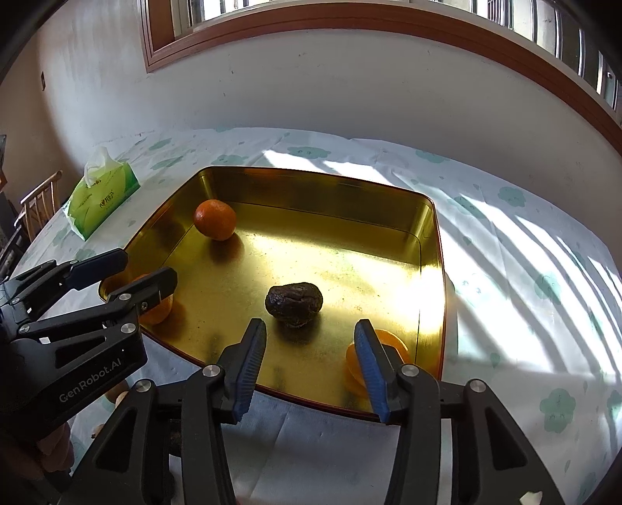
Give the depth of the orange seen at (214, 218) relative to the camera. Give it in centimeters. 19.9 cm
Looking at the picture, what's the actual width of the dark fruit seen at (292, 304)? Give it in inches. 1.5 in
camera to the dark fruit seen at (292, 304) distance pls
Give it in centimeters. 15.0 cm
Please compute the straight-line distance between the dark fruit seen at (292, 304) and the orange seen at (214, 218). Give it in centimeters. 11.0 cm
